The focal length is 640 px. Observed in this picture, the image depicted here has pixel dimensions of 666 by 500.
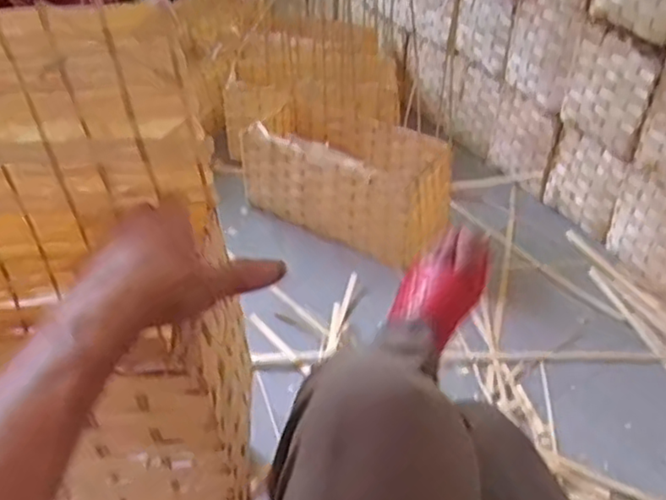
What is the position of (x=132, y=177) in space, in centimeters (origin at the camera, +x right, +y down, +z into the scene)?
(-16.4, -5.9, 52.5)

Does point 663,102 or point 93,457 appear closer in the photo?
point 93,457

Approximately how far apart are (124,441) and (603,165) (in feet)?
3.71

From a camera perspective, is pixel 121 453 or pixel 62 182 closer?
pixel 121 453

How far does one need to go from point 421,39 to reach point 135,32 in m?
1.39

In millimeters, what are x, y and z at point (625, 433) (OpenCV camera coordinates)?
(458, 288, 1007)

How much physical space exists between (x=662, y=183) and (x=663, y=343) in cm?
29.2

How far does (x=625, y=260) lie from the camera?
50.49 inches

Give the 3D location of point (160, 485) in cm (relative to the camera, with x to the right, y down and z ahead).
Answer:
(-13.4, 18.2, 49.8)

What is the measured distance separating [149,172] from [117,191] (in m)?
0.04

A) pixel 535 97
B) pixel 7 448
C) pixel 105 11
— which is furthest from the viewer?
pixel 535 97

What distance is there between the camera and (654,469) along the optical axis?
0.97 metres

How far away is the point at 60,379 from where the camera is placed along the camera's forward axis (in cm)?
28.3

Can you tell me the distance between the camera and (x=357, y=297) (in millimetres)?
1262

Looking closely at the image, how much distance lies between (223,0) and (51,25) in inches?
70.08

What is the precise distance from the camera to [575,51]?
4.283 feet

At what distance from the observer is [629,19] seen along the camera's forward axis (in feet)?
3.87

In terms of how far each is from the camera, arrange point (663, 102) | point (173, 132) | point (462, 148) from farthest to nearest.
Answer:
point (462, 148) > point (663, 102) > point (173, 132)

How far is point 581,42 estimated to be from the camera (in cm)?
128.7

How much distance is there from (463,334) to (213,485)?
0.75 metres

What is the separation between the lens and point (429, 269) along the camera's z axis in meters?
0.70

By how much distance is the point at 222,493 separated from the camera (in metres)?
0.51

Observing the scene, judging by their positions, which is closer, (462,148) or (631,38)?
(631,38)
